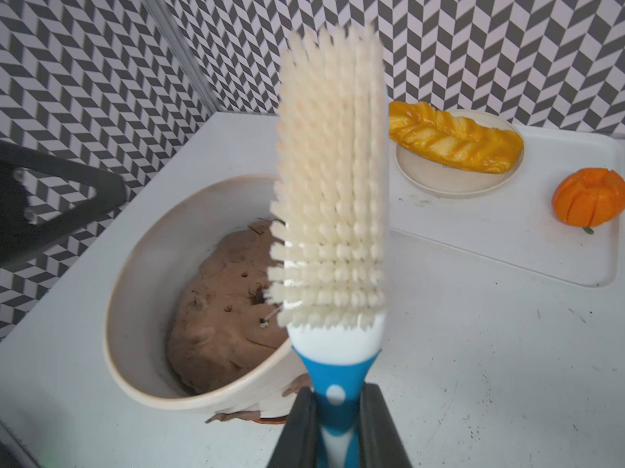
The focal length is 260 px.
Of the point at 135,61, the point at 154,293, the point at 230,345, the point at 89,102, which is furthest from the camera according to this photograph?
the point at 135,61

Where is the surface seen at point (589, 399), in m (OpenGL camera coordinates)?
(0.264, -0.148, -0.242)

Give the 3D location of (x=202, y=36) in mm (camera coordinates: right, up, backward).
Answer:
(-248, 417, -609)

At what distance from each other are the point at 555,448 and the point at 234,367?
295 mm

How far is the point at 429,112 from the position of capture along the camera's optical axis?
16.84 inches

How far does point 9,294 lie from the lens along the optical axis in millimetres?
465

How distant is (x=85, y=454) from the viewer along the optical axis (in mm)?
312

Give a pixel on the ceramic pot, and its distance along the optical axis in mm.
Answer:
(124, 307), 222 mm

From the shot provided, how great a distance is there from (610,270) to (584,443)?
18.4 cm

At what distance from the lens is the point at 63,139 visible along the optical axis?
0.515 meters

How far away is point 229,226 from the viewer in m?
0.303

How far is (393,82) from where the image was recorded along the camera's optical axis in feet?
1.654

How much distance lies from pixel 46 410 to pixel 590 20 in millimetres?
863

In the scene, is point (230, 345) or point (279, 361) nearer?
point (279, 361)

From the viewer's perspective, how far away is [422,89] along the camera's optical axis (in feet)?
1.606

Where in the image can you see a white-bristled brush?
(332, 183)

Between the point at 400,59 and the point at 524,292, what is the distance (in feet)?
1.316

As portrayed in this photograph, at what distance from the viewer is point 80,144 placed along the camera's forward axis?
53.8 cm

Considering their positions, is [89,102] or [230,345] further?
[89,102]
